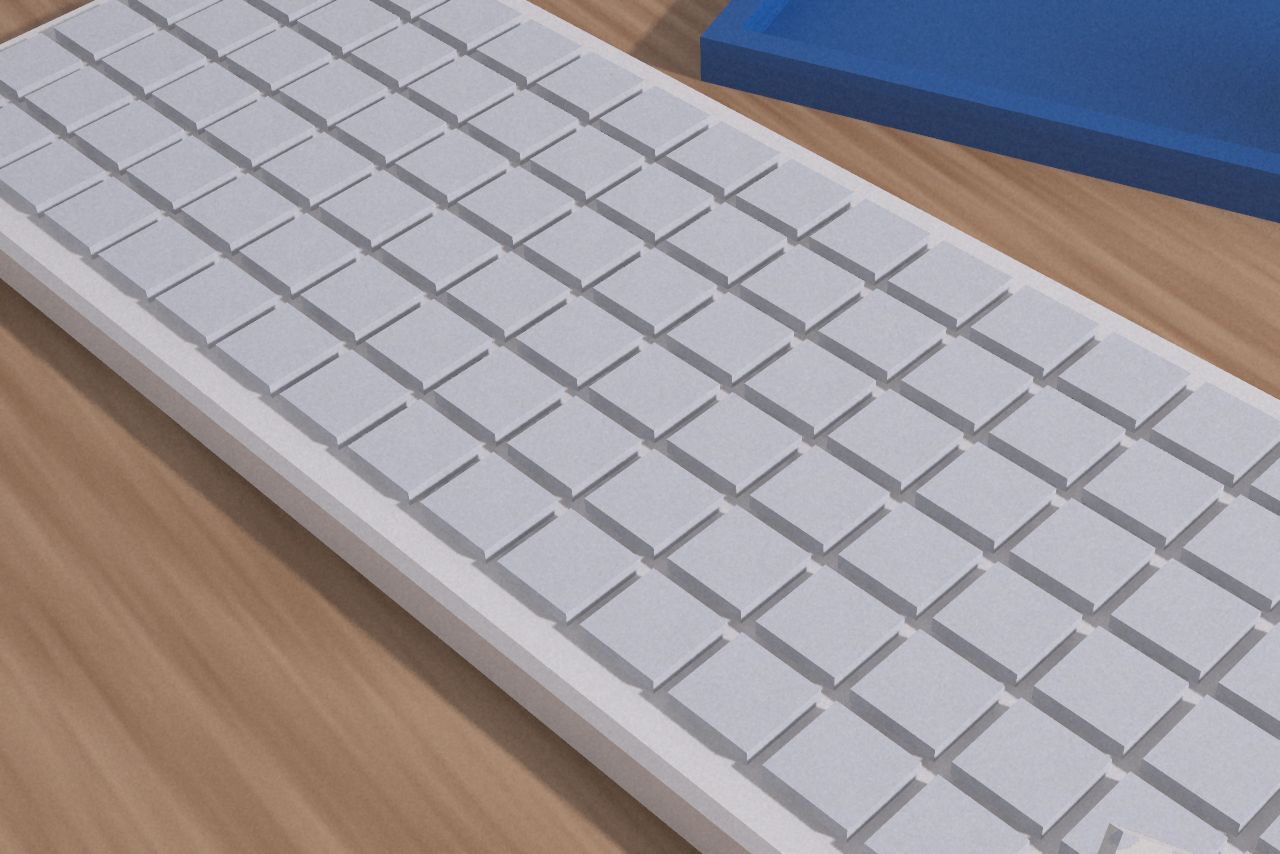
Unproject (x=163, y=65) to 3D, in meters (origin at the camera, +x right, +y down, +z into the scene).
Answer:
(-0.101, -0.077, 0.416)

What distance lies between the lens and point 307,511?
331mm

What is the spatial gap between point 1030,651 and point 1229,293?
11.6 cm

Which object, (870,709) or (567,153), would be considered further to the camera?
(567,153)

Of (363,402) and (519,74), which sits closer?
(363,402)

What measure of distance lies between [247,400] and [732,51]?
0.14m

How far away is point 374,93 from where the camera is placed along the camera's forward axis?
40.5 cm

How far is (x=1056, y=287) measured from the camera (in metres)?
0.36

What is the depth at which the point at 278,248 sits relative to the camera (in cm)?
36.8

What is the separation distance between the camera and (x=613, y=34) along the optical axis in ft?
1.47

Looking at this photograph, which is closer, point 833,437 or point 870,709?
point 870,709

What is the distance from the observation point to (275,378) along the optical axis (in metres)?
0.34

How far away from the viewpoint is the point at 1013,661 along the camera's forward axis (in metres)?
0.29

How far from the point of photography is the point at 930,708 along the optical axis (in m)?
0.28

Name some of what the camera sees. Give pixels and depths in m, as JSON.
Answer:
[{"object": "keyboard", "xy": [672, 422], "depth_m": 0.331}]

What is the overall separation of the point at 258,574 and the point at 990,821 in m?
0.13

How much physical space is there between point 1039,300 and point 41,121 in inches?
8.22

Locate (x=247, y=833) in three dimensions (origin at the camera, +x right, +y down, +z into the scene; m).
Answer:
(-0.059, 0.061, 0.293)
